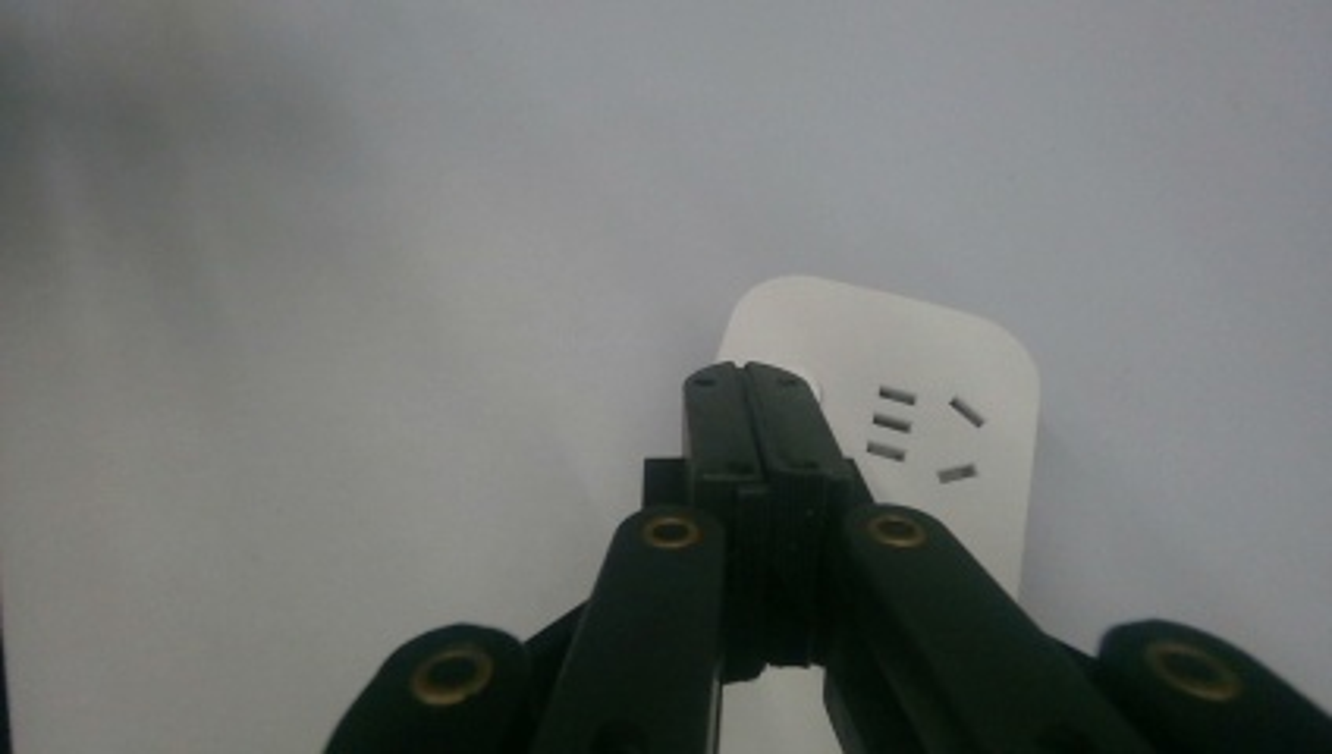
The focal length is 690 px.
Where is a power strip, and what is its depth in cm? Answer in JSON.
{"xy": [922, 378], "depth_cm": 14.5}
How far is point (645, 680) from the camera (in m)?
0.050
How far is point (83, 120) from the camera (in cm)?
23.6
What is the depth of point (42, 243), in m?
0.213
